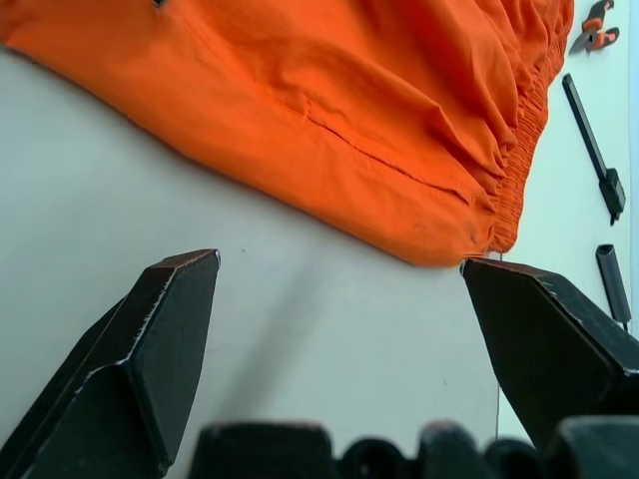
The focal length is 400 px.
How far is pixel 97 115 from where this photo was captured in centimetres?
14.3

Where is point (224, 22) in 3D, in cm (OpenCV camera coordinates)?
(-3.6, -8.4, 15.1)

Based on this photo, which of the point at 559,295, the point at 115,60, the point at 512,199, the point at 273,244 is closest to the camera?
the point at 559,295

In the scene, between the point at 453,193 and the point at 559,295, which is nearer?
the point at 559,295

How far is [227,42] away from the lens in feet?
0.502

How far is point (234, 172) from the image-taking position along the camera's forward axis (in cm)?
15.6

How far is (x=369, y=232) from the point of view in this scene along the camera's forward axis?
20.1 centimetres

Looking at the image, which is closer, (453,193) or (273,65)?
(273,65)

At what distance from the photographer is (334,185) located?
186mm

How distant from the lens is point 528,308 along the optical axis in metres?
0.073

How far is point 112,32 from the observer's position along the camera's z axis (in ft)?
0.425

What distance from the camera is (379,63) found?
208mm

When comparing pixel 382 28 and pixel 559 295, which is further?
pixel 382 28

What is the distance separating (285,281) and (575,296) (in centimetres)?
12.7

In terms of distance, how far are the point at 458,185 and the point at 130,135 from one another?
7.12 inches

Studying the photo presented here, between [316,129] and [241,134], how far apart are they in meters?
0.041

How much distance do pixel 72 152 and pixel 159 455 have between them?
0.114 m

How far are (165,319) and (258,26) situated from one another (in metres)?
0.136

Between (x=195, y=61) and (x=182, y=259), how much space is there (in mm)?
93

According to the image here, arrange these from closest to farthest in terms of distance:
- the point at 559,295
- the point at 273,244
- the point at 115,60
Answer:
1. the point at 559,295
2. the point at 115,60
3. the point at 273,244

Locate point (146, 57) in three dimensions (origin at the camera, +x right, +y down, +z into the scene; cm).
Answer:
(-5.9, -6.2, 13.4)

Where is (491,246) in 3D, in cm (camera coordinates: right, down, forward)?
(11.7, 0.5, 26.4)

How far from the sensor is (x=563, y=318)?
64mm
